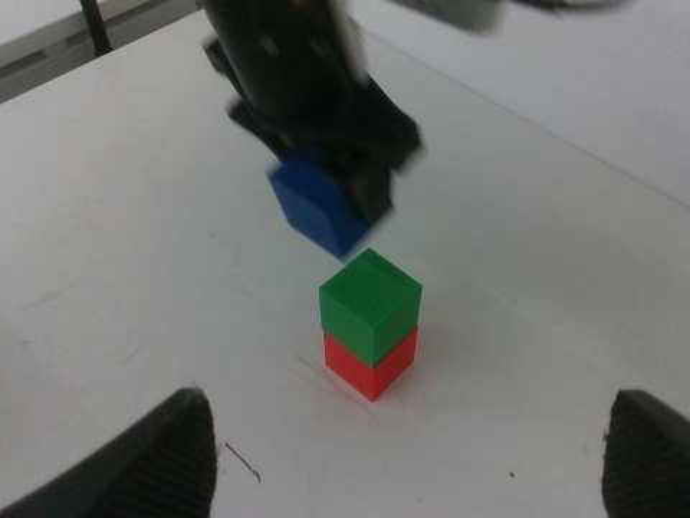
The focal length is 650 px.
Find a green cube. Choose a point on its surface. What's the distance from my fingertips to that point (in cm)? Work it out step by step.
Where the fingertips would meet: at (416, 431), depth ≈ 11.9 cm
Green cube: at (371, 295), depth ≈ 43.2 cm
Ahead = object depth - fingertip depth = 43.2 - 11.9 = 31.3 cm
Right of the fingertips ≈ -1.2 cm
Down from the fingertips ≈ -0.6 cm
Distance = sqrt(ahead^2 + right^2 + down^2) = sqrt(31.3^2 + (-1.2)^2 + (-0.6)^2) = 31.3 cm
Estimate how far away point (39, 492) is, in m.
0.079
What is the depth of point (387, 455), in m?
0.467
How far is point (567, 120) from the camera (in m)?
0.700
